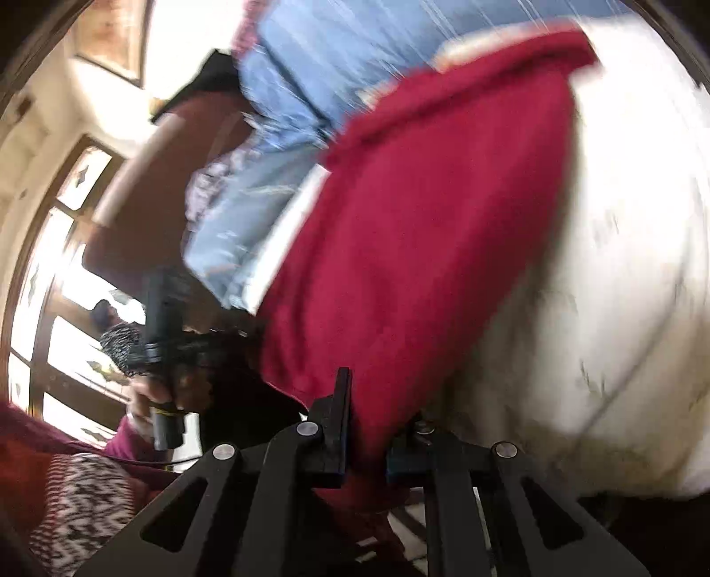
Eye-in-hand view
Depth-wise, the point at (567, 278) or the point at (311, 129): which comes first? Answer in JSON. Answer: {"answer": "point at (567, 278)"}
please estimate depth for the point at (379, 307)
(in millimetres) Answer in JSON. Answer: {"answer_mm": 179}
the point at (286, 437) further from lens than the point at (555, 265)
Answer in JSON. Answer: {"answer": false}
